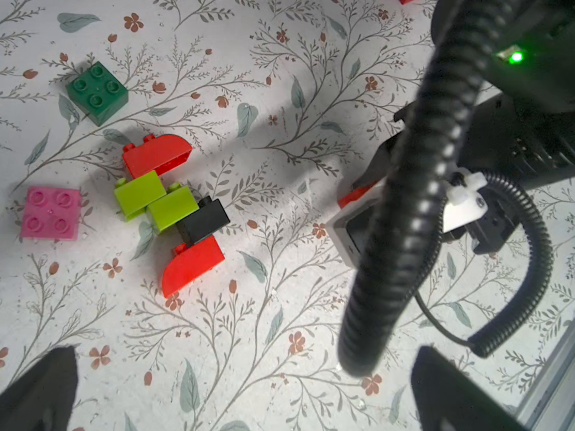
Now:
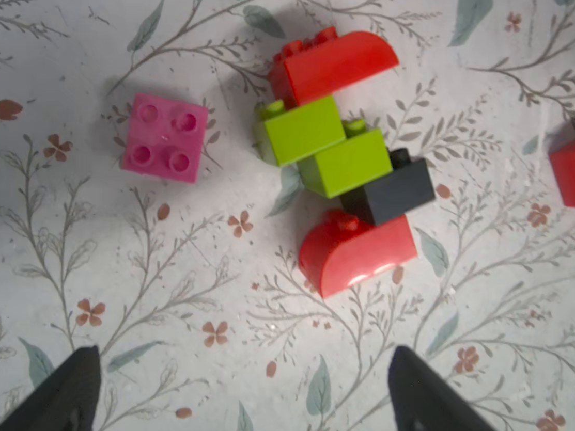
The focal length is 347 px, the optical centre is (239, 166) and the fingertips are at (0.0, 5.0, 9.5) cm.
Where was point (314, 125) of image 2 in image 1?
[145, 188]
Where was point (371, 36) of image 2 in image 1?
[175, 135]
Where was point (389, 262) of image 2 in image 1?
[208, 269]
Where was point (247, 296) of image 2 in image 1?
[123, 321]
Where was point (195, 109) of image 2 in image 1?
[70, 191]
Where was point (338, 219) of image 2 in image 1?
[176, 249]
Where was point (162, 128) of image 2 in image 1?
[47, 206]
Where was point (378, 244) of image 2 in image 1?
[198, 256]
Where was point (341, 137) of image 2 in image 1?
[163, 193]
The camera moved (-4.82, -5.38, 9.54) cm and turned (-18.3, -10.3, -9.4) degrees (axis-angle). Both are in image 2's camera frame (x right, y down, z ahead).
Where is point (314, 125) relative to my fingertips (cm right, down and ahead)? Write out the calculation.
In image 1: (145, 188)
Lens distortion: small
Without the rotation = (145, 188) rotated by (18.3, 10.3, 9.4) degrees = (214, 66)
Parallax in x = 214 - 314 = -100 px
Pixels from centre = 214 - 239 = -25 px
Depth = (focal length × move right - pixels from centre × move ahead) / parallax = (347 × (-4.82) - (-25) × 9.54) / (-100) = (-1672.54 - (-238.5)) / (-100) = -1434.04 / (-100) = 14.3 cm
Right of the camera = (x - centre x) × depth / focal length = (314 - 239) × 14.3 / 347 = 3.1 cm
Down from the camera = (y - centre y) × depth / focal length = (125 - 166) × 14.3 / 347 = -1.7 cm
From the fingertips = (right, down, depth) - fingertips = (3.1, -1.7, 14.3) - (0.0, 5.0, 9.5) = (3.1, -6.7, 4.8) cm
Between the fingers? no
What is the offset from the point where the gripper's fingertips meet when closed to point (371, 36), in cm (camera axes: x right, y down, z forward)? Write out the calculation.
In image 1: (175, 135)
Lens distortion: small
Without the rotation = (175, 135) rotated by (18.3, 10.3, 9.4) degrees = (251, 12)
Parallax in x = 251 - 371 = -120 px
Pixels from centre = 251 - 239 = 12 px
Depth = (focal length × move right - pixels from centre × move ahead) / parallax = (347 × (-4.82) - 12 × 9.54) / (-120) = (-1672.54 - 114.48) / (-120) = -1787.02 / (-120) = 14.9 cm
Right of the camera ≈ 5.6 cm
Down from the camera ≈ -5.2 cm
From the fingertips = (right, down, depth) - fingertips = (5.6, -5.2, 14.9) - (0.0, 5.0, 9.5) = (5.6, -10.2, 5.4) cm
Between the fingers? no
